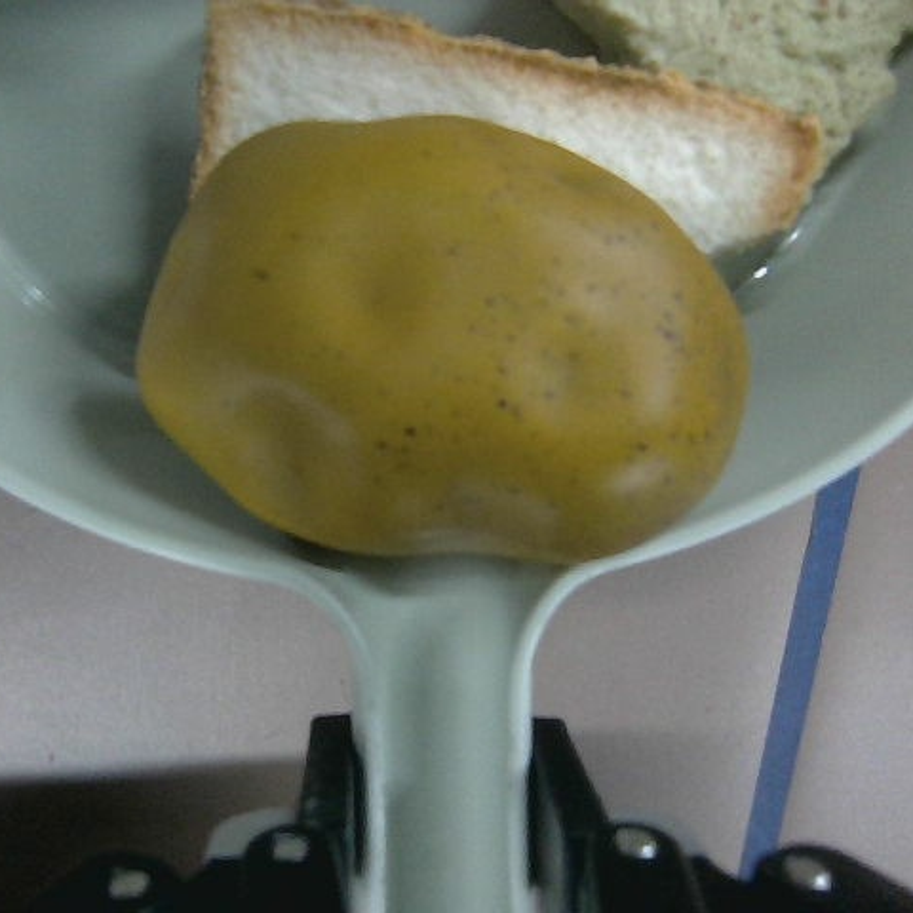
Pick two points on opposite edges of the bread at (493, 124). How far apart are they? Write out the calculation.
Physical size ≈ 10.8 cm
Endpoints: (201, 86), (820, 168)
Size in pixels = √((820 - 201)² + (168 - 86)²) = 624 px
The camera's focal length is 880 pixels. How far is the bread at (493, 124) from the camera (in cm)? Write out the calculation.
Depth = focal length × physical size / size in pixels = 880 × 10.8 / 624 = 15.2 cm
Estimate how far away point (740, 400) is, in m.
0.13
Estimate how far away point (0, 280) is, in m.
0.17
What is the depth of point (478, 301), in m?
0.11
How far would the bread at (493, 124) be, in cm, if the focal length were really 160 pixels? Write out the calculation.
Depth = focal length × physical size / size in pixels = 160 × 10.8 / 624 = 2.8 cm
